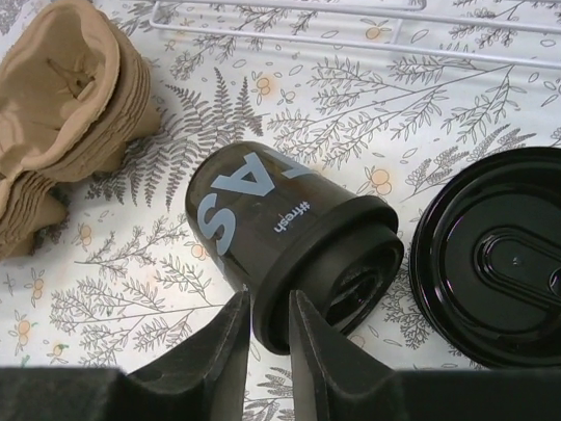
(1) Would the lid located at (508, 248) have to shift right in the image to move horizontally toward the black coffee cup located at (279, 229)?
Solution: no
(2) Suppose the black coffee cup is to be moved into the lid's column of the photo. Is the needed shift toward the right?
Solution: yes
